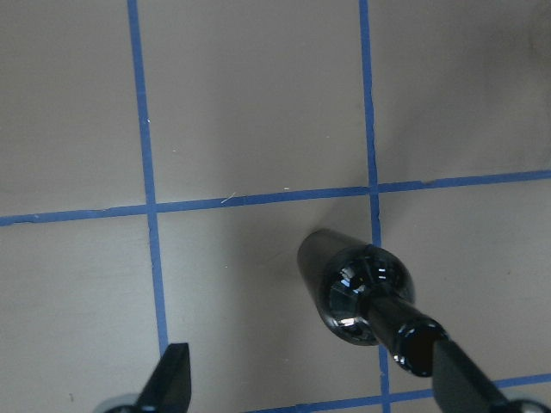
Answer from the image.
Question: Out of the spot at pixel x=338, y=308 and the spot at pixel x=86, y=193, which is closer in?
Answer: The spot at pixel x=338, y=308 is closer.

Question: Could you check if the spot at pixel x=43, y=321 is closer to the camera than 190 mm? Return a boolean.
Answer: False

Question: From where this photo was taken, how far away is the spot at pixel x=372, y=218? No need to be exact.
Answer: Close to 440 mm.

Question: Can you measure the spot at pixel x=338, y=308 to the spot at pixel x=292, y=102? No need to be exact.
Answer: roughly 240 mm

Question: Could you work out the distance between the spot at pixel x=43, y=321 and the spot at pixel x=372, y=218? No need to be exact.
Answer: Roughly 370 mm in a straight line.

